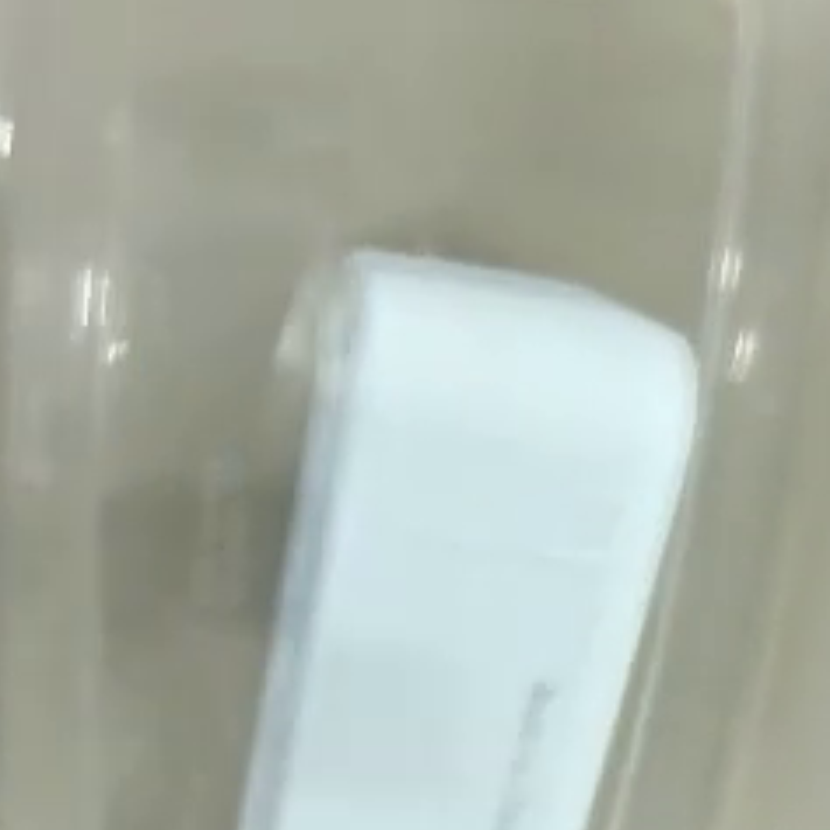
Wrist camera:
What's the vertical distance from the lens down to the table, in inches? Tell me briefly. The camera is at 9.2 in.
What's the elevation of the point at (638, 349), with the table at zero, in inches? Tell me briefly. It's 2.7 in up.
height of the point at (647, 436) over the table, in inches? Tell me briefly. Its height is 2.9 in.
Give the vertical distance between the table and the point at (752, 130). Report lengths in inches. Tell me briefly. Its height is 0.0 in.
